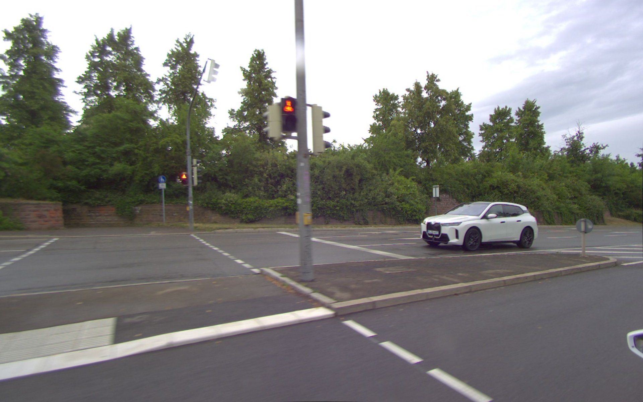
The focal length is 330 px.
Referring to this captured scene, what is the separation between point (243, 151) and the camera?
71.2ft

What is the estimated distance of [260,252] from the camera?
929 centimetres

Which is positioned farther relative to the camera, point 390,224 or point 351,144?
point 351,144

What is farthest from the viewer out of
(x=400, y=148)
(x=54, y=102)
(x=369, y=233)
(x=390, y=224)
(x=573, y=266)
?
(x=54, y=102)

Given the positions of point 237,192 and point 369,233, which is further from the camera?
point 237,192

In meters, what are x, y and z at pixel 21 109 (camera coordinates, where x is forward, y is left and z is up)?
(27.69, 25.37, 7.61)

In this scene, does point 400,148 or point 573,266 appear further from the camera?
point 400,148

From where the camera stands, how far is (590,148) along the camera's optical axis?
127ft

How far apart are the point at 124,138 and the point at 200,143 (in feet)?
15.4

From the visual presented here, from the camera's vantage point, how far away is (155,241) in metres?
11.4

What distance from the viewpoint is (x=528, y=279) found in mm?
6595

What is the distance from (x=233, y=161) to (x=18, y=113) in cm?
2337

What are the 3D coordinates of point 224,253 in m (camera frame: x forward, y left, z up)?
(9.10, 2.74, -1.33)

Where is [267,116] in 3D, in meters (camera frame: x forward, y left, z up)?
(5.74, 0.99, 1.46)

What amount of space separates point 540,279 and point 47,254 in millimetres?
11573

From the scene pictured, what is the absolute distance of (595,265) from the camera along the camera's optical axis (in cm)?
832

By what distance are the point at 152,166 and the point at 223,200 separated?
16.7 feet

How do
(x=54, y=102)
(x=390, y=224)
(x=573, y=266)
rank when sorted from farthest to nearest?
1. (x=54, y=102)
2. (x=390, y=224)
3. (x=573, y=266)

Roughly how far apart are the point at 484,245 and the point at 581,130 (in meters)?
40.8

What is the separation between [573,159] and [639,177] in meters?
11.0

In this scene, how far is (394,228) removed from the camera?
18898 mm

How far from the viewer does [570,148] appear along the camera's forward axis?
41002mm

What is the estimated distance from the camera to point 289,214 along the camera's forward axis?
21268mm
